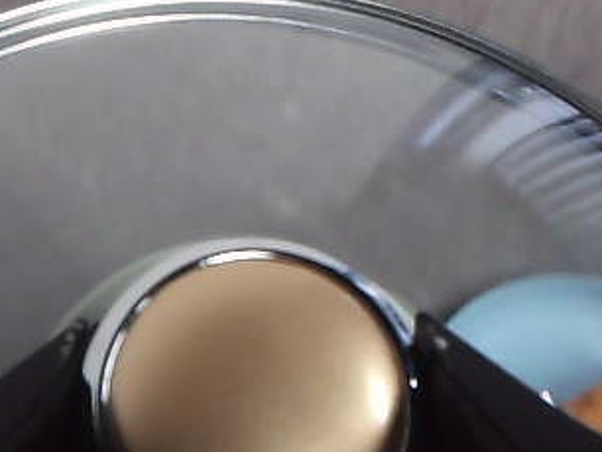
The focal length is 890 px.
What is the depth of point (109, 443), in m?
0.101
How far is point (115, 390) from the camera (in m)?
0.104
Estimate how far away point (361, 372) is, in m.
0.104
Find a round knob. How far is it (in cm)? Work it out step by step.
Pixel: (254, 407)
Endpoints: (91, 416), (421, 416)
Size in the image = 421 − 91 = 330 px
Actual size ≈ 3.9 cm
Distance = focal length × actual size ÷ size in the image = 890 × 3.9 ÷ 330 = 10.5 cm
